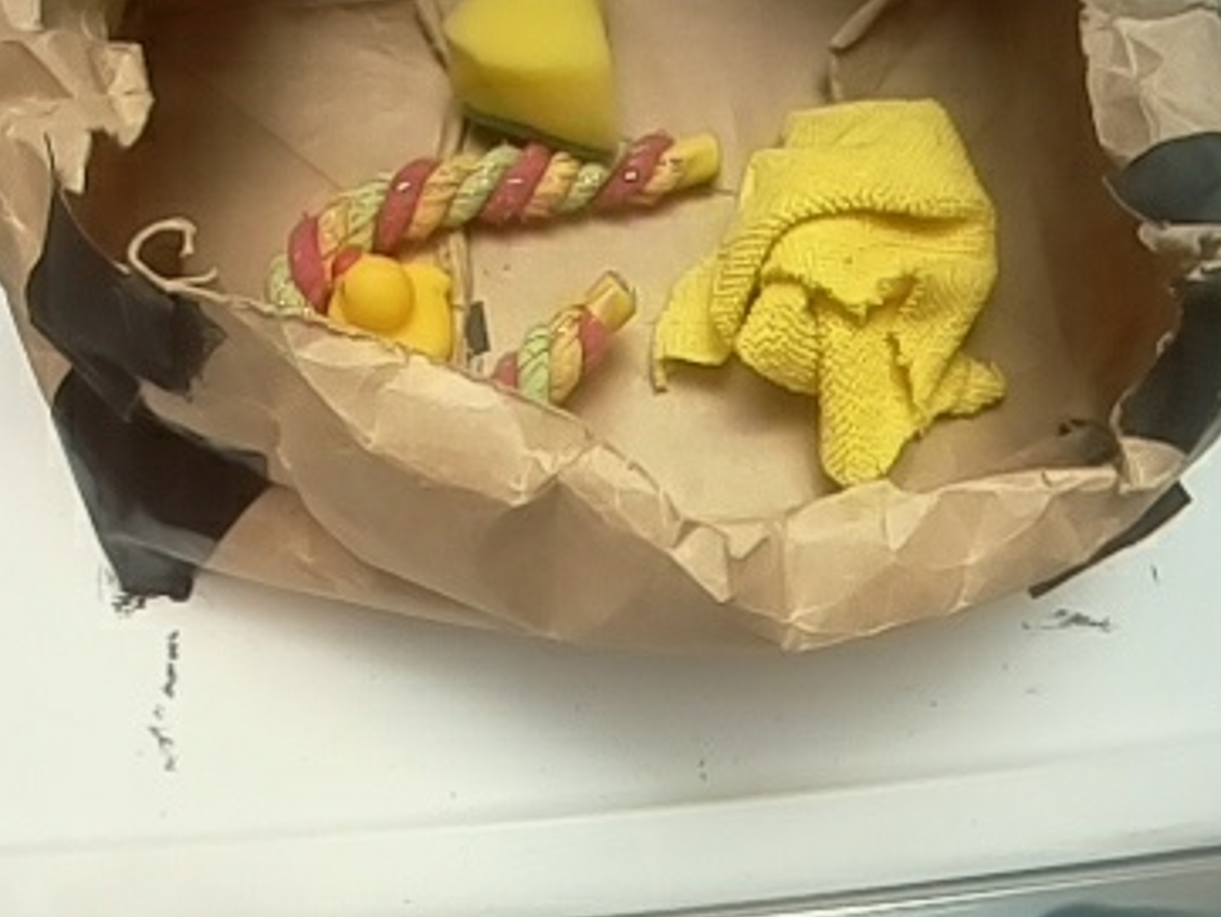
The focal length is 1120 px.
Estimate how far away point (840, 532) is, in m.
0.189
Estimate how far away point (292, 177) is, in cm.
30.1
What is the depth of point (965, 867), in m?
0.278
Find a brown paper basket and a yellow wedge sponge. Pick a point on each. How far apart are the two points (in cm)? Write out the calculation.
Brown paper basket: at (525, 516), depth ≈ 18.5 cm
Yellow wedge sponge: at (539, 28), depth ≈ 26.9 cm
Gap across the image ≈ 12.7 cm
Depth gap = 26.9 - 18.5 = 8.4 cm
Straight-line distance = √(gap across the image² + depth gap²) = √(12.7² + 8.4²) = 15.2 cm
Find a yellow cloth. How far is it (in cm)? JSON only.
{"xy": [850, 275], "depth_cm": 25.6}
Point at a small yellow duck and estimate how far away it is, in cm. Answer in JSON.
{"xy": [390, 299], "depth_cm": 27.5}
